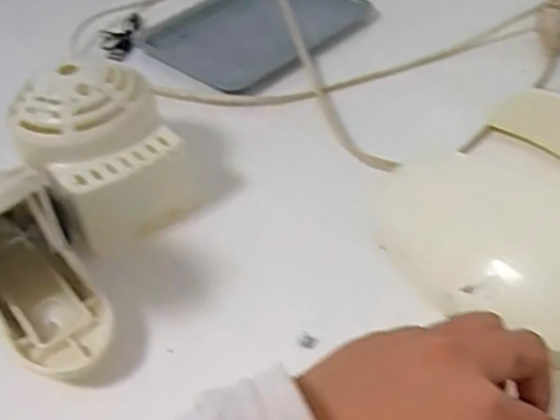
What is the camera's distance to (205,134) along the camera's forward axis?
427mm

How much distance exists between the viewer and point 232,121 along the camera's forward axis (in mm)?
460

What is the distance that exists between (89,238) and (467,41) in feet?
1.11

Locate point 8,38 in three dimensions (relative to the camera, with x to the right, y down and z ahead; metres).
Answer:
(-0.249, -0.157, 0.632)

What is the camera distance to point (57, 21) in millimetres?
656

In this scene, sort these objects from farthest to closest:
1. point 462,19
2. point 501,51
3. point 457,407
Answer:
point 462,19
point 501,51
point 457,407

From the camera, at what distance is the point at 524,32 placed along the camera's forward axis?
0.53 m

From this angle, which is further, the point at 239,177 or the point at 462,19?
the point at 462,19

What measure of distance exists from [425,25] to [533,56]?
0.330 feet

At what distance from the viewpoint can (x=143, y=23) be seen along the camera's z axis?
23.25 inches

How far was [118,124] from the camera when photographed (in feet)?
1.26

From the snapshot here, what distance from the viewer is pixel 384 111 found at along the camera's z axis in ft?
1.51

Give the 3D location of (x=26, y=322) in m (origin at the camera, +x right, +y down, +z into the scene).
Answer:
(-0.132, 0.059, 0.358)

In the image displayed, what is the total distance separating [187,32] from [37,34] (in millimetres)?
164

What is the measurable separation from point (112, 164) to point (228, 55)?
0.657 ft

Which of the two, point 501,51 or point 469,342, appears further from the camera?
point 501,51

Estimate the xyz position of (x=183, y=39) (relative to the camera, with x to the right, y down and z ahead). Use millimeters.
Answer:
(-81, -143, 569)

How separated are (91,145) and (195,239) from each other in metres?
0.08

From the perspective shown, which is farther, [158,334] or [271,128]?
[271,128]

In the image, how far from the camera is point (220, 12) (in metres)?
0.58

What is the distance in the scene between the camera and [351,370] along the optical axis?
254 millimetres

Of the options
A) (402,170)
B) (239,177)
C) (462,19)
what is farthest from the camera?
(462,19)

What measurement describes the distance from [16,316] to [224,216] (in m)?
0.13
